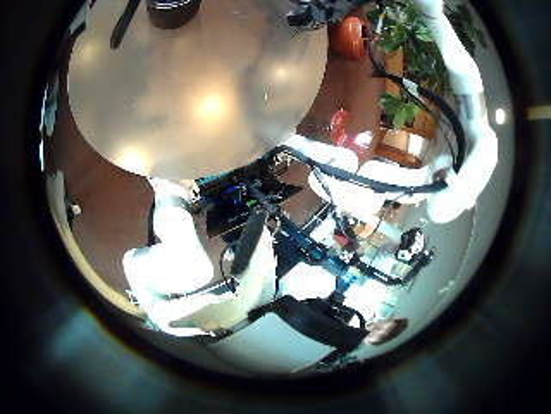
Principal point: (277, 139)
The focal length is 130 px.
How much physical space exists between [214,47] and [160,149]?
26.4 cm

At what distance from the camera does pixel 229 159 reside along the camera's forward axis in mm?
358

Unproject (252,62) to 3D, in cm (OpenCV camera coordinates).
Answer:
(-6.8, -20.5, 31.2)

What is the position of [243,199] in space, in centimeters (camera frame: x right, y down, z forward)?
(-12.9, 22.4, 46.0)

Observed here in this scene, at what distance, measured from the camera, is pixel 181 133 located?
25.8cm

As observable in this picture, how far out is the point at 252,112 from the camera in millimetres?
359

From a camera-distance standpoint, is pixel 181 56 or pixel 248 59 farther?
pixel 248 59

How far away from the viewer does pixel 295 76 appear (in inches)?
16.30

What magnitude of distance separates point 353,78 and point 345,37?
4.031ft

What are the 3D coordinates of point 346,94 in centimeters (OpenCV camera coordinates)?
(131.6, -87.8, 222.0)

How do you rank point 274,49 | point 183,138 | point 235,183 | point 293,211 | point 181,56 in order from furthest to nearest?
1. point 293,211
2. point 235,183
3. point 274,49
4. point 183,138
5. point 181,56

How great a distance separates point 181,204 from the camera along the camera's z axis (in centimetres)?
23.1

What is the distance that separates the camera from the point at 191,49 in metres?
0.213

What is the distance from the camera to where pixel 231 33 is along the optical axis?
0.824 feet

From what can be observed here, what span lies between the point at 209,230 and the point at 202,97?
0.373 meters

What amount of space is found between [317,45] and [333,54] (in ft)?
5.486

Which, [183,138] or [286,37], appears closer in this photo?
[183,138]

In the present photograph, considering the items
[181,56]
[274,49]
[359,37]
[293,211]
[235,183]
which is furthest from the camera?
[293,211]

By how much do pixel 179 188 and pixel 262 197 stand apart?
228 mm

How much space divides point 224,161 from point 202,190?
0.169 metres

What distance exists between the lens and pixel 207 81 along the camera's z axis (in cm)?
26.1

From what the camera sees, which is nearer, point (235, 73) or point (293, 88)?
point (235, 73)

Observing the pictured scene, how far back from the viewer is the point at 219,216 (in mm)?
392
